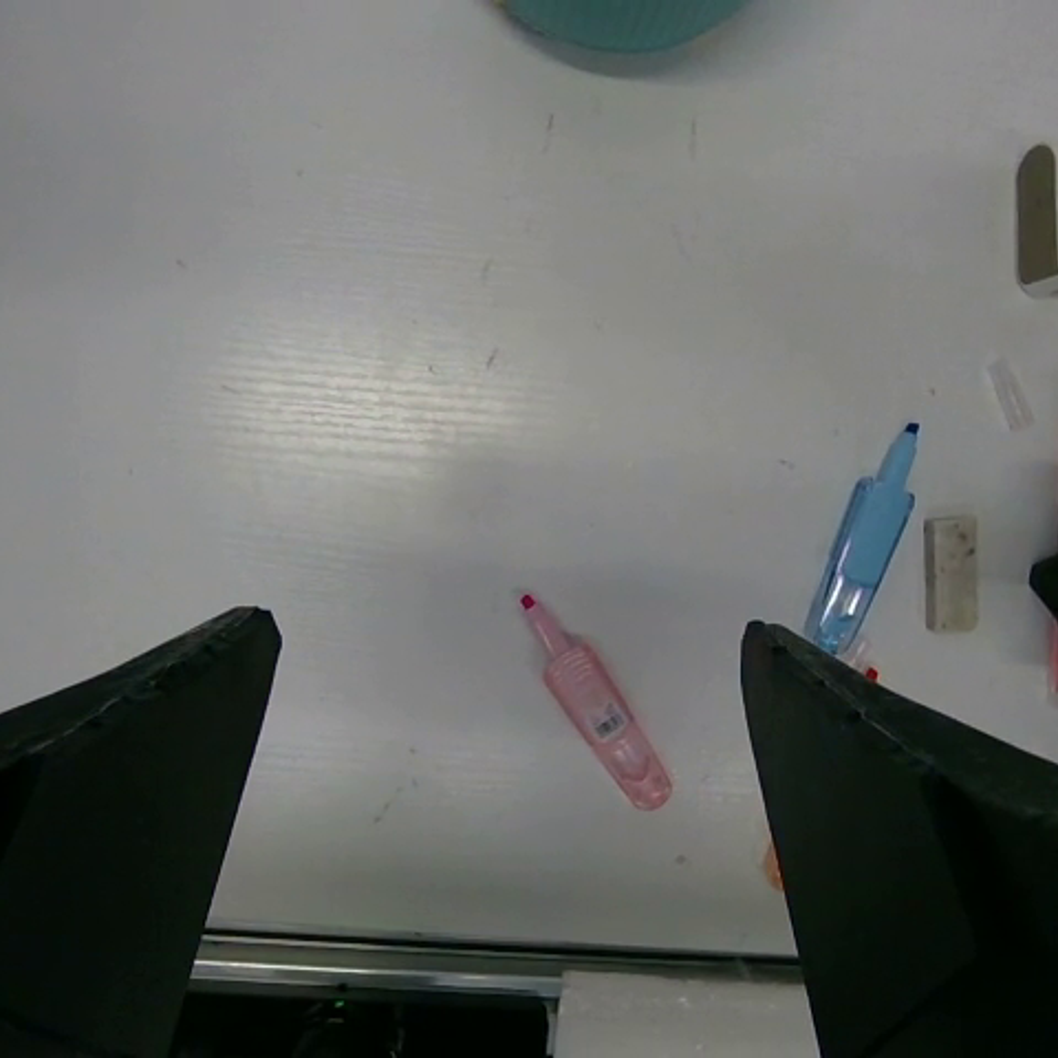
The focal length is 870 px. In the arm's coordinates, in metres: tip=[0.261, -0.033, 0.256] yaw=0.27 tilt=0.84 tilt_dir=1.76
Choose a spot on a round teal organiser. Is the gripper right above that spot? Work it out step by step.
Round teal organiser: pixel (598, 31)
Where the gripper would land: (478, 548)
Offset right in the image ≈ 0.046 m
Offset up in the image ≈ 0.209 m
Image right, in the arm's axes = (cos(yaw), sin(yaw)) = (cos(0.27), sin(0.27)) = (0.964, 0.267)
Image up, in the arm's axes = (-sin(yaw), cos(yaw)) = (-0.267, 0.964)
Move = offset right * image right + offset up * image up = 0.046 * (0.964, 0.267) + 0.209 * (-0.267, 0.964) = (-0.011, 0.214) m
Goal = tip + move = (0.261, -0.033) + (-0.011, 0.214) = (0.250, 0.181) m
Length of the move = sqrt((-0.011)^2 + 0.214^2) = 0.214 m
Lined up (within 0.02 m)? 0.214 >= 0.02, so no
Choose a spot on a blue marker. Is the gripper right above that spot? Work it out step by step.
Blue marker: pixel (878, 512)
Where the gripper would land: (478, 548)
Offset right in the image ≈ 0.182 m
Offset up in the image ≈ 0.017 m
Image right, in the arm's axes = (cos(yaw), sin(yaw)) = (cos(0.27), sin(0.27)) = (0.964, 0.267)
Image up, in the arm's axes = (-sin(yaw), cos(yaw)) = (-0.267, 0.964)
Move = offset right * image right + offset up * image up = 0.182 * (0.964, 0.267) + 0.017 * (-0.267, 0.964) = (0.171, 0.065) m
Goal = tip + move = (0.261, -0.033) + (0.171, 0.065) = (0.432, 0.032) m
Length of the move = sqrt(0.171^2 + 0.065^2) = 0.183 m
Lined up (within 0.02 m)? 0.183 >= 0.02, so no
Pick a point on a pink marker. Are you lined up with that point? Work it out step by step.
Pink marker: pixel (574, 673)
Where the gripper would land: (478, 548)
Offset right in the image ≈ 0.043 m
Offset up in the image ≈ -0.056 m
Image right, in the arm's axes = (cos(yaw), sin(yaw)) = (cos(0.27), sin(0.27)) = (0.964, 0.267)
Image up, in the arm's axes = (-sin(yaw), cos(yaw)) = (-0.267, 0.964)
Move = offset right * image right + offset up * image up = 0.043 * (0.964, 0.267) + (-0.056) * (-0.267, 0.964) = (0.056, -0.043) m
Goal = tip + move = (0.261, -0.033) + (0.056, -0.043) = (0.317, -0.076) m
Length of the move = sqrt(0.056^2 + (-0.043)^2) = 0.071 m
Lined up (within 0.02 m)? 0.071 >= 0.02, so no
